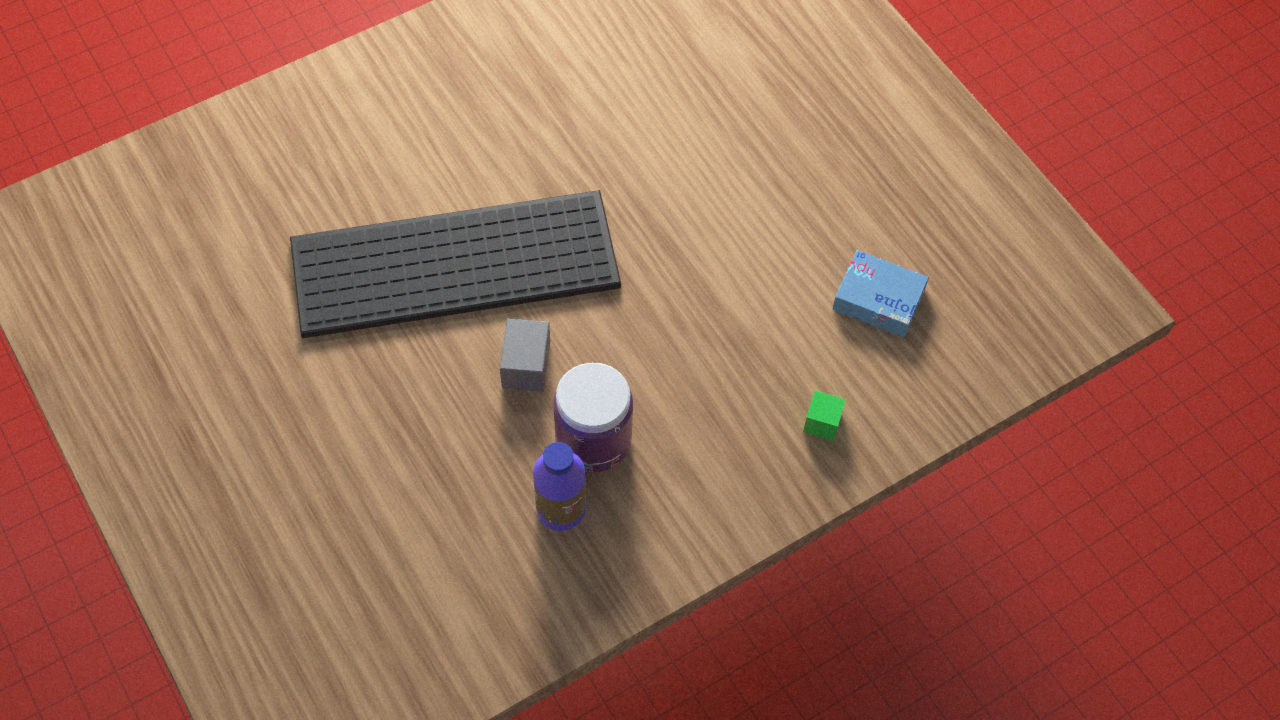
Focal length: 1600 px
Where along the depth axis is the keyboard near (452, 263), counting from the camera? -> about 5.9 feet
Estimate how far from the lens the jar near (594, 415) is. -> about 5.3 feet
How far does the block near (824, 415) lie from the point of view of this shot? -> about 5.5 feet
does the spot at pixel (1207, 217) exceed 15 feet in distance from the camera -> no
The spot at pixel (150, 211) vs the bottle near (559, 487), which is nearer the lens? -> the bottle near (559, 487)
